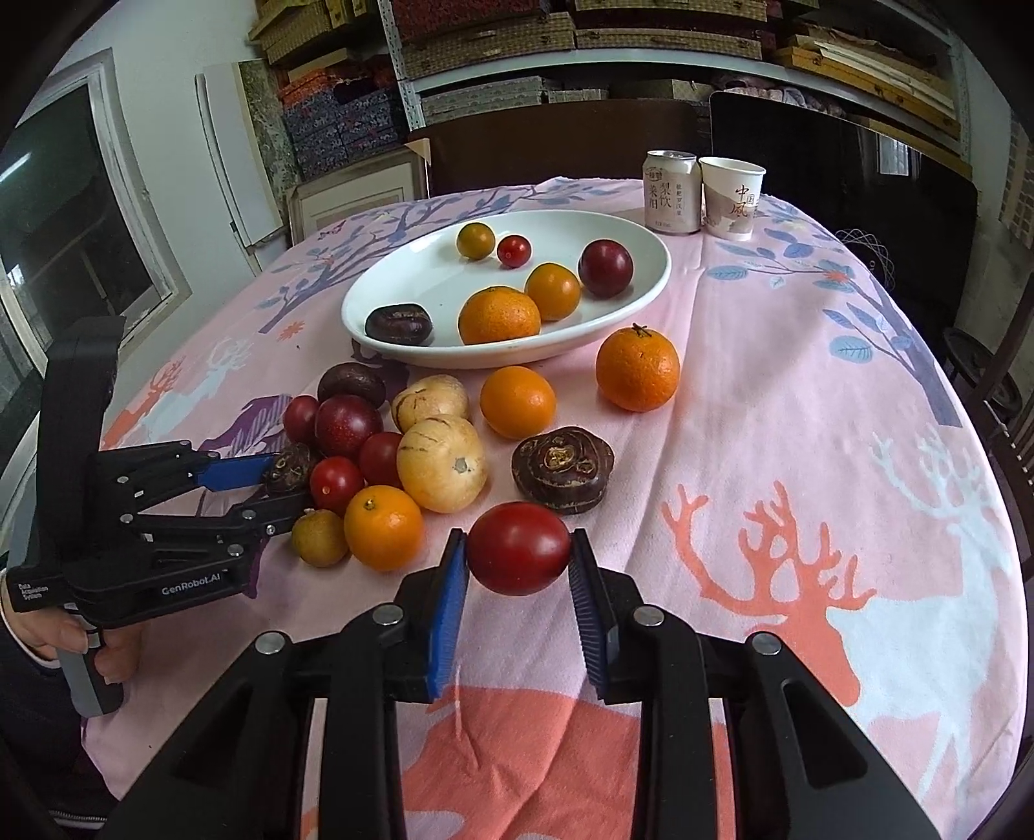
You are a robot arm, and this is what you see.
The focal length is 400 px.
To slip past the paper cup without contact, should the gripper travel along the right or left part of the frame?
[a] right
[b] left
[b]
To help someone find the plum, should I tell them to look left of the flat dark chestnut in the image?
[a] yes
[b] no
[b]
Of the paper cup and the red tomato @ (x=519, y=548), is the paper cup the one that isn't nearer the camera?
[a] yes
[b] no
[a]
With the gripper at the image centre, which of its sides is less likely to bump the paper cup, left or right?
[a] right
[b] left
[b]
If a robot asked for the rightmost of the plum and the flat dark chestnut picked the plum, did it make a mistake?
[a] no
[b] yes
[a]
